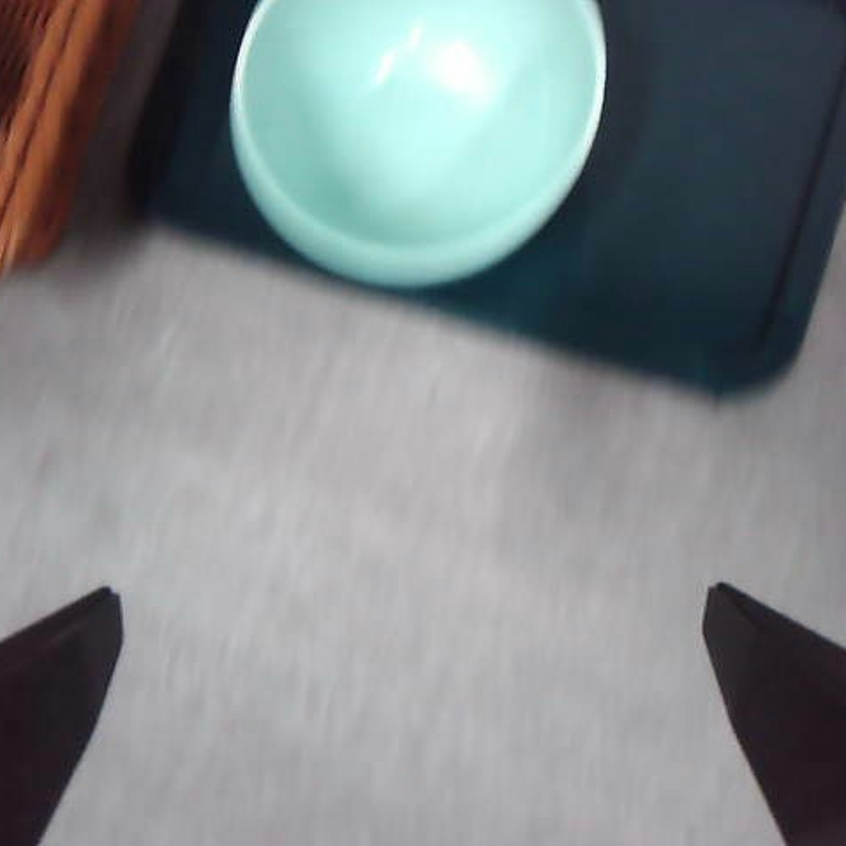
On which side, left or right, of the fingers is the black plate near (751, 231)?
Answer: right
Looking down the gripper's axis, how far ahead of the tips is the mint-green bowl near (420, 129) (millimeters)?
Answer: 223
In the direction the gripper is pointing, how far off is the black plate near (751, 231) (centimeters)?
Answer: 19.0
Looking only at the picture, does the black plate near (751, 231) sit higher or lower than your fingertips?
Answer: higher
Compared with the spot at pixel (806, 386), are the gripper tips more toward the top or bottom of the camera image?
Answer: bottom
